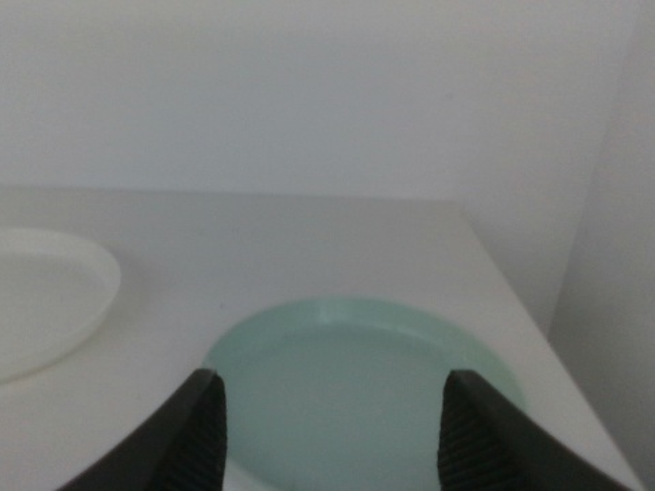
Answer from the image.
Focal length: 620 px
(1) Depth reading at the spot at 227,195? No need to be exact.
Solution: 64 cm
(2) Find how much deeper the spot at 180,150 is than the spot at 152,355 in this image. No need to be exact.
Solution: 22 cm
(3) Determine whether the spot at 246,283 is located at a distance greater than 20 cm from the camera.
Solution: yes
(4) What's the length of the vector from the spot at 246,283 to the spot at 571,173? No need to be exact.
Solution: 38 cm
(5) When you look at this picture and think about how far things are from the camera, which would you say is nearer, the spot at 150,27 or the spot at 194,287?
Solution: the spot at 194,287
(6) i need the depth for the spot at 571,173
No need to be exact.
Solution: 66 cm
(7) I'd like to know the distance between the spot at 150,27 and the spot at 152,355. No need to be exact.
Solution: 32 cm
